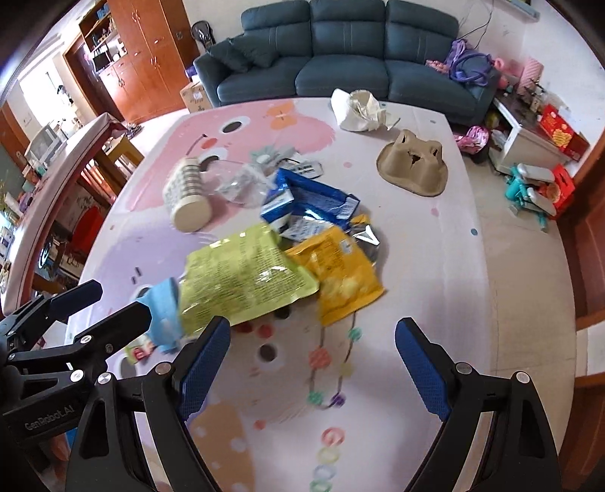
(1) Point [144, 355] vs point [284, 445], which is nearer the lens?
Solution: Point [284, 445]
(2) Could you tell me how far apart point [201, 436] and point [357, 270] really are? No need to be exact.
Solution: 25 cm
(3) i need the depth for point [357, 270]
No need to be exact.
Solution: 22 cm
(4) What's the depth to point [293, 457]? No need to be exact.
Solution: 17 cm
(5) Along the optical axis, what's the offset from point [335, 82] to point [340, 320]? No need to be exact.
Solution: -92 cm
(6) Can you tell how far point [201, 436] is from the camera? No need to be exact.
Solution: 18 cm
